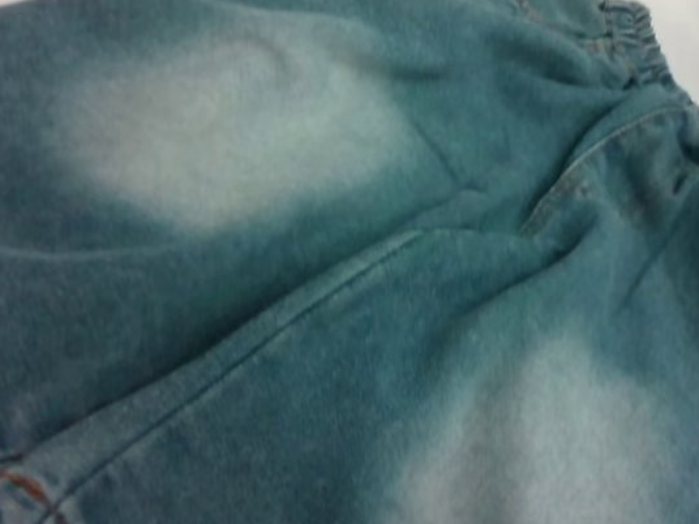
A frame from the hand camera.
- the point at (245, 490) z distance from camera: 24.2 centimetres
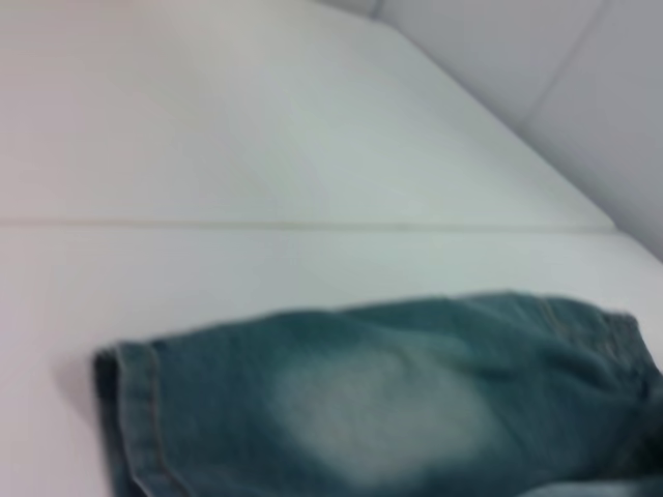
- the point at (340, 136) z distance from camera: 69.3 centimetres
